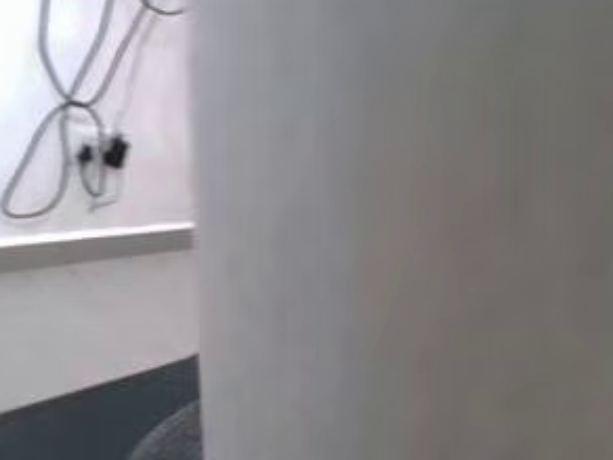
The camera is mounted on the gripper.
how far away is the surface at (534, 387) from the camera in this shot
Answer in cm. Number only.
5
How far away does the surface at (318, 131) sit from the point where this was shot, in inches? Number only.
2
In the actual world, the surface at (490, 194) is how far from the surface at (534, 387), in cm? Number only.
1
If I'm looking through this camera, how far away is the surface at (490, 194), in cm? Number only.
4
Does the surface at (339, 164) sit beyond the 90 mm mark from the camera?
No.
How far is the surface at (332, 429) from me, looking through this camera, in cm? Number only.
5
